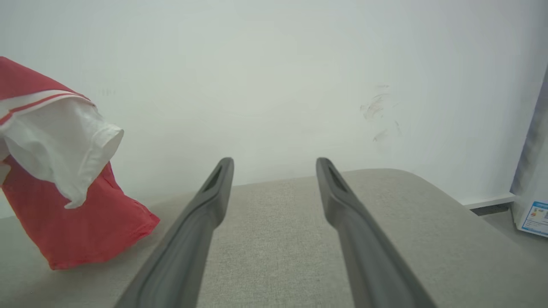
<question>What's the distance to the spot at (77,223) from the camera position, in m? Roughly is fine. Just the number.</question>
<answer>0.26</answer>
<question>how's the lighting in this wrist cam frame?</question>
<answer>It's fairly even and bright enough to see the scene, with a slight greenish tint.</answer>
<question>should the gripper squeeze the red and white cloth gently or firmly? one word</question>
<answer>Gently</answer>
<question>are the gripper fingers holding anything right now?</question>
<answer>No, nothing between them.</answer>
<question>What's the length of the vector from the point at (455,222) to the spot at (64,145), in m? Roughly is fine. Just the number.</question>
<answer>0.51</answer>
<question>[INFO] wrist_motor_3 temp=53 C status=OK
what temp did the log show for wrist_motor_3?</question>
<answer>The log shows wrist_motor_3 at 53 C.</answer>
